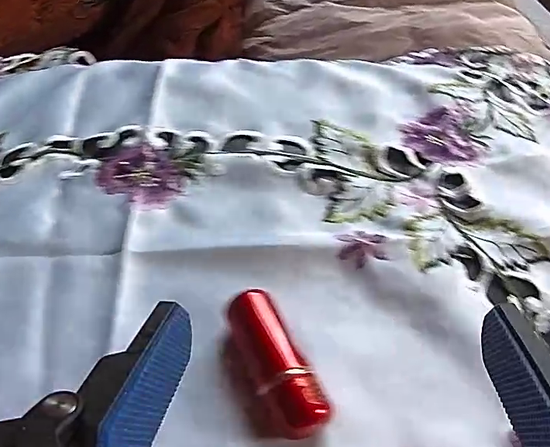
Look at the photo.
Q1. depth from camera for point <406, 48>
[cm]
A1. Somewhere near 45.5 centimetres.

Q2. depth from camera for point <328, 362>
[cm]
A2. Somewhere near 22.0 centimetres.

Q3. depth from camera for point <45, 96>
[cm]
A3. Somewhere near 34.7 centimetres.

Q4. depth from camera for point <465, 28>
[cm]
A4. Somewhere near 45.1 centimetres.

